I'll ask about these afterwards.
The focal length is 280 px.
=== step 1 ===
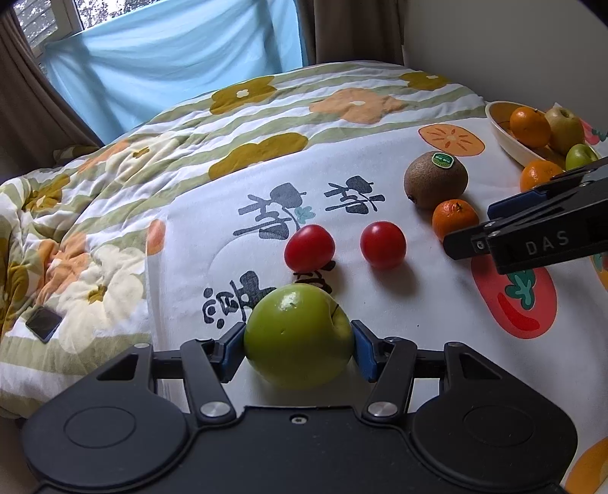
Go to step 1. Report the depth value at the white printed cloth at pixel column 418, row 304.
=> 0.170 m
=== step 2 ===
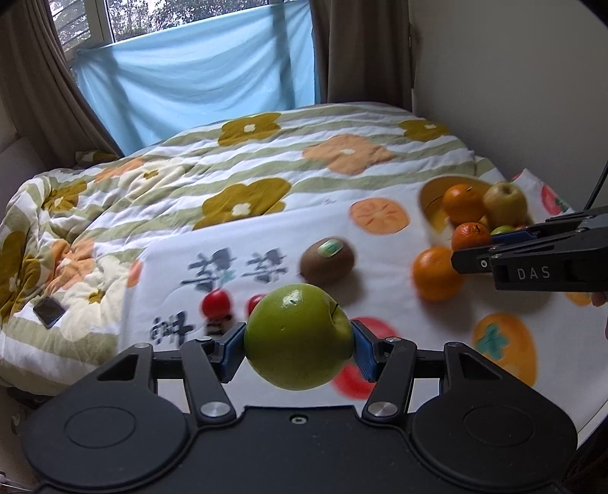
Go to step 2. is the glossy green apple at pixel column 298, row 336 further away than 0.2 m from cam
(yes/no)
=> No
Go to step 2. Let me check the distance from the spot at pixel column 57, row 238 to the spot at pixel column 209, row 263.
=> 0.806 m
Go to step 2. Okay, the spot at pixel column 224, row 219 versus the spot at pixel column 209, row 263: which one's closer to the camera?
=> The spot at pixel column 209, row 263
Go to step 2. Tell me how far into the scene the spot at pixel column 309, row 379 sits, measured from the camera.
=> 0.119 m
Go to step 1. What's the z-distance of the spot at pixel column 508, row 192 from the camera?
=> 0.218 m
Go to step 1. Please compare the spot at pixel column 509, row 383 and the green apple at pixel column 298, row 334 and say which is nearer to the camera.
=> The spot at pixel column 509, row 383
